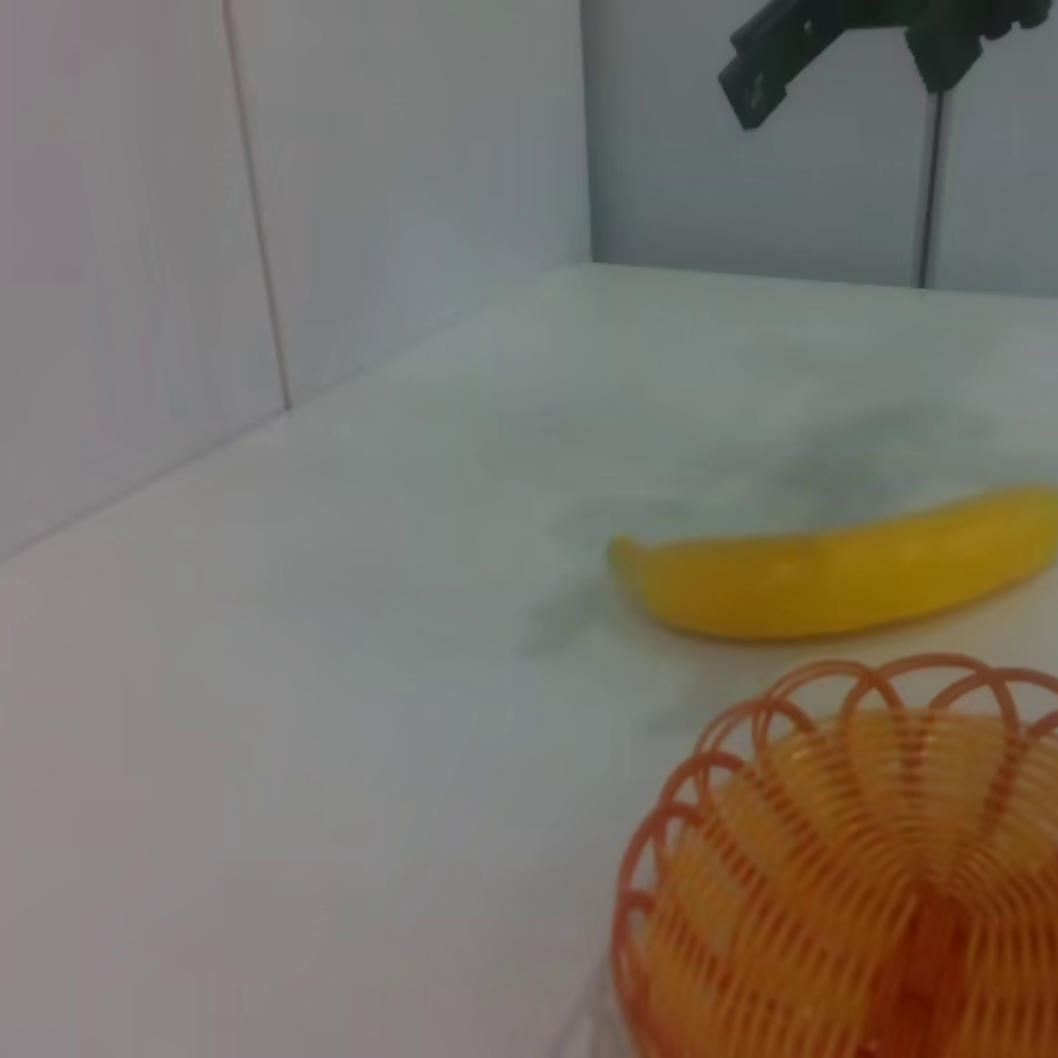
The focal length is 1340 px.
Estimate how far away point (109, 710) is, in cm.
45.1
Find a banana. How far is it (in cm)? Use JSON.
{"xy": [849, 565], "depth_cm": 46.9}
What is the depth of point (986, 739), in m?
0.360
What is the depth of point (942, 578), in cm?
48.2
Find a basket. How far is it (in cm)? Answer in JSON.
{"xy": [929, 880], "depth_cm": 33.7}
